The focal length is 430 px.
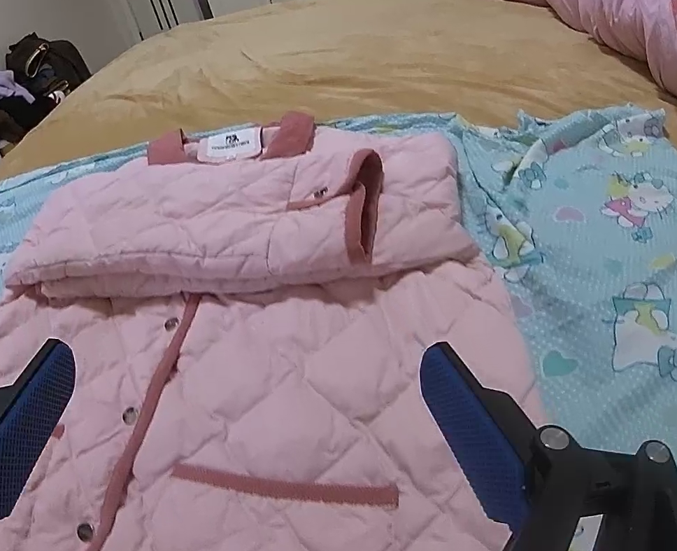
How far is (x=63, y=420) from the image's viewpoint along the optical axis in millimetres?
283

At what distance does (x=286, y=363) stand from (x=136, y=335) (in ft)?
0.491

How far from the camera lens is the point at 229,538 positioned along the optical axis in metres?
0.216

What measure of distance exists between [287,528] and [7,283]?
43.7 centimetres

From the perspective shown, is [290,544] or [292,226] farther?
[292,226]

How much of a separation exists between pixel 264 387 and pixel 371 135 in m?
0.370

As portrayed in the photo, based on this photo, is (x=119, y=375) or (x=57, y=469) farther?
(x=119, y=375)

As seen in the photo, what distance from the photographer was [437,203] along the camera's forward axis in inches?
15.45

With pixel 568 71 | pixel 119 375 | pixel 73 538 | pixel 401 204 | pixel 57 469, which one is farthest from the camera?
pixel 568 71

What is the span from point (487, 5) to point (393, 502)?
137.9 centimetres

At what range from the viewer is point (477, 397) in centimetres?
9.2

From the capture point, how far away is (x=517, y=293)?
36.3cm

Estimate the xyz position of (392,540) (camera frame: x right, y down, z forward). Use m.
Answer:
(0.038, 0.150, 0.211)

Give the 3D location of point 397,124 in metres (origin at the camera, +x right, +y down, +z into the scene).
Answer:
(0.090, -0.211, 0.582)

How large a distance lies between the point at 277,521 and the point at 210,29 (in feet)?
5.384

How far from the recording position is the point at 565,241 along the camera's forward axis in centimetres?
38.9

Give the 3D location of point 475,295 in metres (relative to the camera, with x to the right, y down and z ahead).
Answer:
(0.110, 0.018, 0.331)

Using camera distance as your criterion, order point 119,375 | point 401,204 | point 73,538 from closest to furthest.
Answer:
1. point 73,538
2. point 119,375
3. point 401,204

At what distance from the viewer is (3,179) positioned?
71.8 centimetres

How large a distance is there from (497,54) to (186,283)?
774mm

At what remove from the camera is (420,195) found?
40.0 cm

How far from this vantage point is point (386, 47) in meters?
0.866

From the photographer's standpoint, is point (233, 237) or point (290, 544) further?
point (233, 237)
